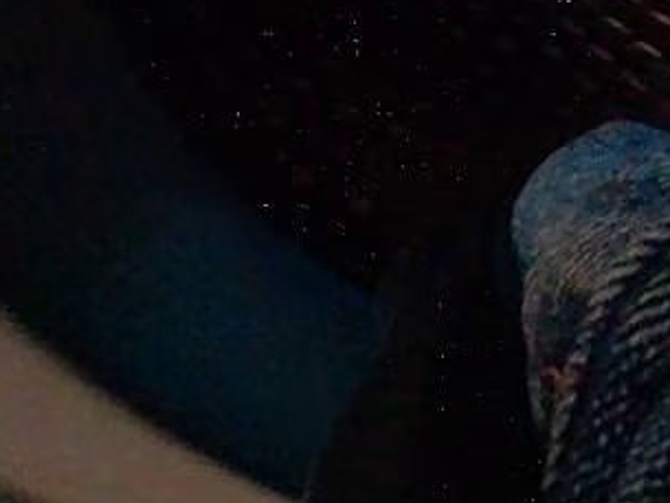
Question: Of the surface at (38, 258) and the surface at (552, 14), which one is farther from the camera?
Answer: the surface at (552, 14)

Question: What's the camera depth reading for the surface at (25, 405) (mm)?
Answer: 154 mm

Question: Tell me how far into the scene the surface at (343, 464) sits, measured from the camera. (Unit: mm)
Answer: 63 mm

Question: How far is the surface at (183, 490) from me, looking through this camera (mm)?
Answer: 172 mm

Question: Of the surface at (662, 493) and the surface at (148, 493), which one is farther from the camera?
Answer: the surface at (148, 493)

